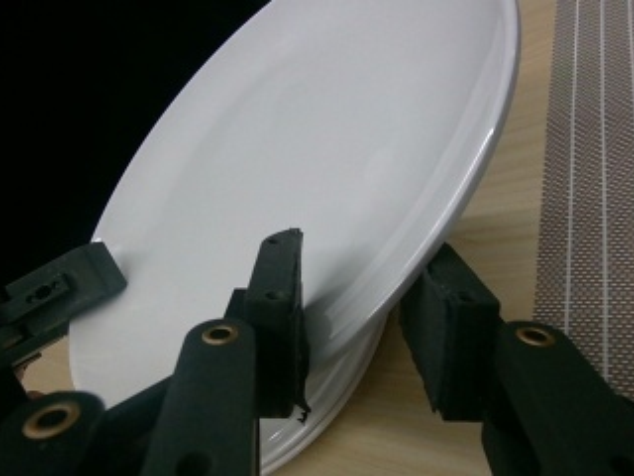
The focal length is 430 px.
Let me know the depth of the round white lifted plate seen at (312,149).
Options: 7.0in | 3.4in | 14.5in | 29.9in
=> 7.0in
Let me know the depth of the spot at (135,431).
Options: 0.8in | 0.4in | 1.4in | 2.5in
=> 2.5in
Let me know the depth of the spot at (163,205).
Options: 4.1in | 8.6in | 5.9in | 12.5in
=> 8.6in
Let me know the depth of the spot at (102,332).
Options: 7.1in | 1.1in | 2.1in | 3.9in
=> 7.1in
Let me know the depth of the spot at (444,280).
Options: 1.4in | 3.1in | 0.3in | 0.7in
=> 3.1in
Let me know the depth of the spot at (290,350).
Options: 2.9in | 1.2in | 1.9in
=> 2.9in
